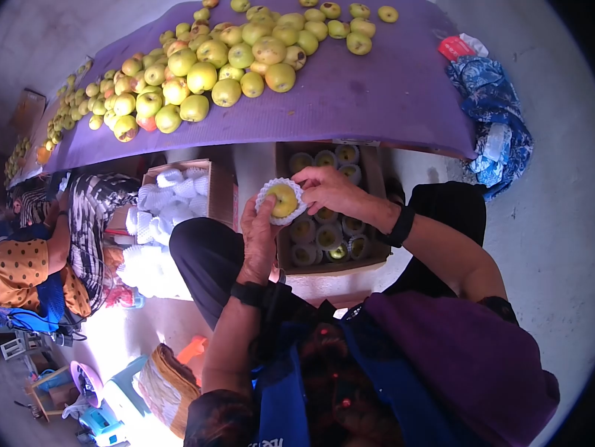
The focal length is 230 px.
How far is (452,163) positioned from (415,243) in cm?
68.0

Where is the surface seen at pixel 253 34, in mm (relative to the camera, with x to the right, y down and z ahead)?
(-80, -399, 355)

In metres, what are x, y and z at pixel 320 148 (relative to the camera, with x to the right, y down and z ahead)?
(0.082, -0.255, 0.751)

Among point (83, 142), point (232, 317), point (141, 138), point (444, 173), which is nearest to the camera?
point (232, 317)

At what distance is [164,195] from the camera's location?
2.043 ft

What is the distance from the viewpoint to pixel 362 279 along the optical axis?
75.8cm

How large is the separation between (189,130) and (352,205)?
389 millimetres

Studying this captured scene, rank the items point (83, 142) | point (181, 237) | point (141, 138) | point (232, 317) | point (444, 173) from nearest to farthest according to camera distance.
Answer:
1. point (232, 317)
2. point (181, 237)
3. point (141, 138)
4. point (83, 142)
5. point (444, 173)

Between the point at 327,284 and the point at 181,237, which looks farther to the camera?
the point at 327,284

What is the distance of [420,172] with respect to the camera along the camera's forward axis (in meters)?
0.812

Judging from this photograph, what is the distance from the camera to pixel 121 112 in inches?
16.32

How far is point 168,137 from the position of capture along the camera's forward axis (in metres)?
0.452

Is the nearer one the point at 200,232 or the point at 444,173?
the point at 200,232

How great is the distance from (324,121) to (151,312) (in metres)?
1.019

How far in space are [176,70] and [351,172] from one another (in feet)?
1.912

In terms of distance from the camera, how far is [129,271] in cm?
53.0

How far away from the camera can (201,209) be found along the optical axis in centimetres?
62.3

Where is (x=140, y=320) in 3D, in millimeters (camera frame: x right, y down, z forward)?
(-735, 470, 827)

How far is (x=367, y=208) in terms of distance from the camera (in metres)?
0.318

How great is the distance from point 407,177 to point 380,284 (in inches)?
16.38

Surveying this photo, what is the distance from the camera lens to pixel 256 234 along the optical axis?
1.189 feet

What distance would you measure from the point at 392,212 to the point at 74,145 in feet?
3.580

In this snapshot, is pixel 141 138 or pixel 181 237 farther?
pixel 141 138
